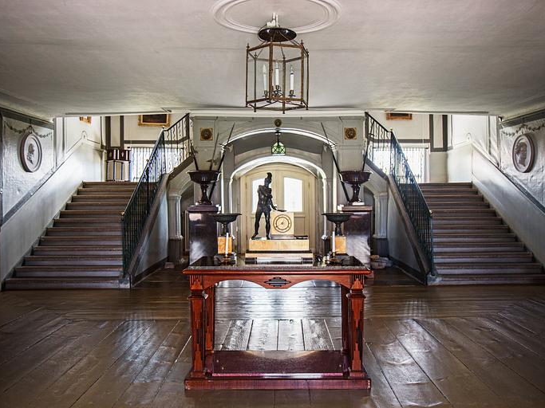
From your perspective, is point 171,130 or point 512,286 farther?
point 171,130

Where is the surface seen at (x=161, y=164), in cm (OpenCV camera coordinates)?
(-240, -86, 1080)

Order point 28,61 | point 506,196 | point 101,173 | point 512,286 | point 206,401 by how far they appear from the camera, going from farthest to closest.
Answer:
1. point 101,173
2. point 506,196
3. point 512,286
4. point 28,61
5. point 206,401

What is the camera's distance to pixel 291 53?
18.2 ft

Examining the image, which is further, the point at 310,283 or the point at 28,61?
the point at 310,283

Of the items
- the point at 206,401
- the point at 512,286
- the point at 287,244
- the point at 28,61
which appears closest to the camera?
the point at 206,401

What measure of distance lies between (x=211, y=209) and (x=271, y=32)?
525 cm

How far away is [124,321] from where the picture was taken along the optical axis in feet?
18.8

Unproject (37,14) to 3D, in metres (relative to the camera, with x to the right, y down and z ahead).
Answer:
(-2.01, -1.62, 4.26)

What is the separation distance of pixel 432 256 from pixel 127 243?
17.0 feet

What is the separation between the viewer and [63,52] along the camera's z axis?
17.7 ft

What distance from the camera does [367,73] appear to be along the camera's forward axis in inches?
256

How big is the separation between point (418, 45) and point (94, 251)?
21.6 feet

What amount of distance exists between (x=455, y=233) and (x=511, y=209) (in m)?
1.16

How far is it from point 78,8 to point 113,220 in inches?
249

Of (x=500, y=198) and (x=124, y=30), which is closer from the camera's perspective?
(x=124, y=30)

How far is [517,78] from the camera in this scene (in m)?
6.60

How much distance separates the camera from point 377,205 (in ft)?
40.1

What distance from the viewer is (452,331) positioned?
5.18 m

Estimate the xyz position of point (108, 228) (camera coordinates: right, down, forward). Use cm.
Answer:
(-318, 47, 964)

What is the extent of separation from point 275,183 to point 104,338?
1050 cm

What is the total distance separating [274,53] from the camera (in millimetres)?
5551

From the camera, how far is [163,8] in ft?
13.6
